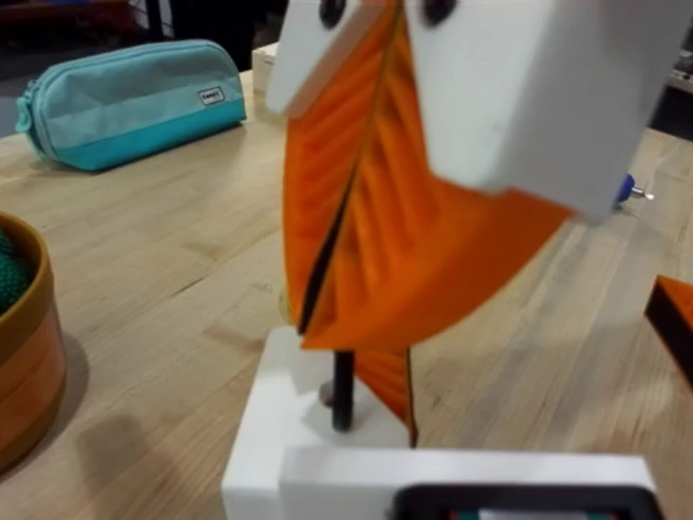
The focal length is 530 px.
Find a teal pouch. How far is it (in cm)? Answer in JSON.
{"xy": [130, 94], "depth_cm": 51.2}
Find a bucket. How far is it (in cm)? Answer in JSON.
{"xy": [6, 377], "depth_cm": 24.3}
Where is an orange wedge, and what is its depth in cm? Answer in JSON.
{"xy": [380, 379], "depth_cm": 12.4}
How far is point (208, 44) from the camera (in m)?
0.570
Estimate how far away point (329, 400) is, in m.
0.121
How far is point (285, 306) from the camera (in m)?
0.401
